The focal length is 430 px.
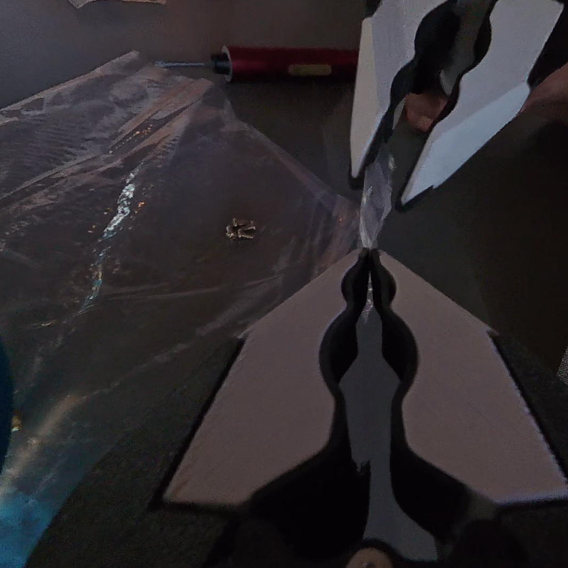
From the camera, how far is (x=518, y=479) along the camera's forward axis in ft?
0.194

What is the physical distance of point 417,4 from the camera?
0.159 metres

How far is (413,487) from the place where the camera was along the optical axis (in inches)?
2.71

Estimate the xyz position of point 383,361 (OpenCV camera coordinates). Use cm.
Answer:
(4.7, 3.6, 19.0)

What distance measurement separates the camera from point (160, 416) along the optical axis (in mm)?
82

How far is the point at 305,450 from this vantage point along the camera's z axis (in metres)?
0.070

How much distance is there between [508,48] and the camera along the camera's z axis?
0.148 meters

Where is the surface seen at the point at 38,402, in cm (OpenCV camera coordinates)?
(-7.8, 4.0, 16.5)

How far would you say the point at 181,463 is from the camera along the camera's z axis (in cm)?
7.3

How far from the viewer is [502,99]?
143mm

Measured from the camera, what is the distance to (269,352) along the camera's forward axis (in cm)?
9.3

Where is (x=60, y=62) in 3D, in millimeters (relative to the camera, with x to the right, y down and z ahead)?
(-111, -116, 261)
